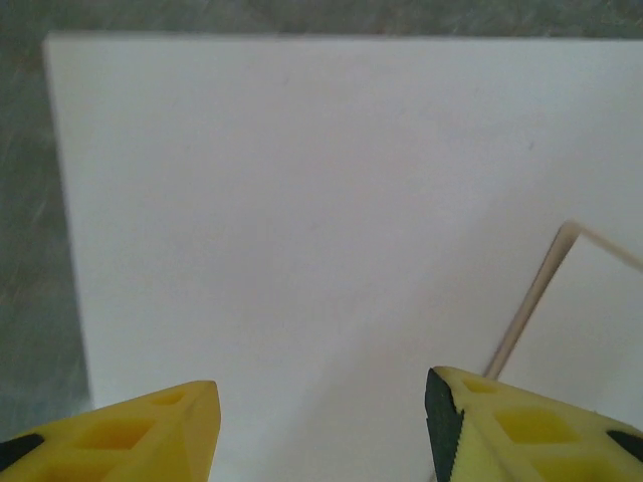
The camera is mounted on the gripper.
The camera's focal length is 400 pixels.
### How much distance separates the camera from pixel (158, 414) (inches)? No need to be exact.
3 inches

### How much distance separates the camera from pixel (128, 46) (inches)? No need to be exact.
6 inches

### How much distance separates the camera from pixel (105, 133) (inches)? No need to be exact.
6 inches

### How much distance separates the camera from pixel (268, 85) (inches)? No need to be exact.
6 inches

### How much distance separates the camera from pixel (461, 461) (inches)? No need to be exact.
3 inches

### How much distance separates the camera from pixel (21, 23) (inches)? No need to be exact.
6 inches

